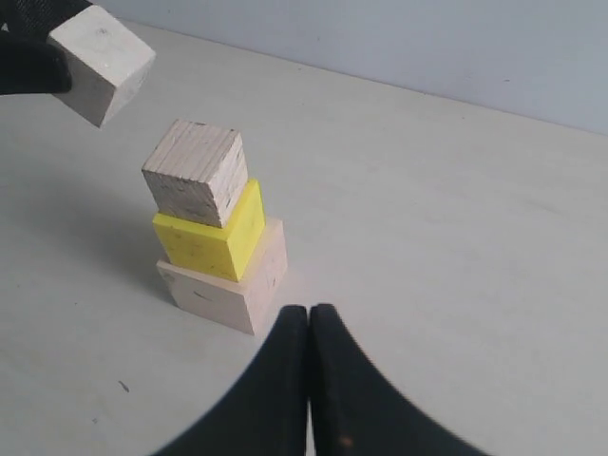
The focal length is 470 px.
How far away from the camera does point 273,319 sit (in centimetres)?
43.9

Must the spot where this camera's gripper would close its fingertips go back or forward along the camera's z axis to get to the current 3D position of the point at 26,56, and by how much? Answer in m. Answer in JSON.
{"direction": "forward", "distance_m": 0.101}

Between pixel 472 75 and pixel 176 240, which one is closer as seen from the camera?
pixel 176 240

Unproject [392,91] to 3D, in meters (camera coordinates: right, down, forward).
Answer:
(0.123, -0.159, 0.641)

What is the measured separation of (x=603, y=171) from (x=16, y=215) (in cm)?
66.5

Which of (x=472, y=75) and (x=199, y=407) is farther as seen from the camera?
(x=472, y=75)

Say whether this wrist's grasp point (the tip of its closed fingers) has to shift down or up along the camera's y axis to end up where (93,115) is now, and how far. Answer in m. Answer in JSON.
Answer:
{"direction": "up", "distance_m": 0.083}

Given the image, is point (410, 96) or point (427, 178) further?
point (410, 96)

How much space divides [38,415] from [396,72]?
0.551 m

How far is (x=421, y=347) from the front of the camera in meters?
0.415

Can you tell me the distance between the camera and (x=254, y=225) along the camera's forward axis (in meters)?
0.377

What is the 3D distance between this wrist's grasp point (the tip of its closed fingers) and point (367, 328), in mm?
323

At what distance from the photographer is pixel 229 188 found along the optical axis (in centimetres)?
32.2

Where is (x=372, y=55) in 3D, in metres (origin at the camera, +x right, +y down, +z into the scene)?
(0.094, -0.204, 0.628)

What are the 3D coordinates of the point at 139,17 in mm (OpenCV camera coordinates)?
(-266, -311, 770)

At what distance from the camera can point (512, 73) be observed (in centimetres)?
56.4

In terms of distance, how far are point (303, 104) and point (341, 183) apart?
151 millimetres

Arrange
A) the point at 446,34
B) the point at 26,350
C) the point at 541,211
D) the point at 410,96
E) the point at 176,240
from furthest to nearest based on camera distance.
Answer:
1. the point at 410,96
2. the point at 446,34
3. the point at 541,211
4. the point at 26,350
5. the point at 176,240

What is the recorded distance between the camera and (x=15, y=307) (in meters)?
0.459

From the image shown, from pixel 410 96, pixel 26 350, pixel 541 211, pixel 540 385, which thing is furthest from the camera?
pixel 410 96

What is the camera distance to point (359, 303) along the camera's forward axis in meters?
0.445

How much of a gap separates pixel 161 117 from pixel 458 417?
0.496 m

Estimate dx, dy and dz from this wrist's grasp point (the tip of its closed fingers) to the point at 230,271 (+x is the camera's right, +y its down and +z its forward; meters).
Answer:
(-0.057, 0.015, 0.242)

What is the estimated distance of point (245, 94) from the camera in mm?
653

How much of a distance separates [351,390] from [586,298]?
0.445 m

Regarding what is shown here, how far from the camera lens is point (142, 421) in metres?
0.388

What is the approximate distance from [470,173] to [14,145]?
568mm
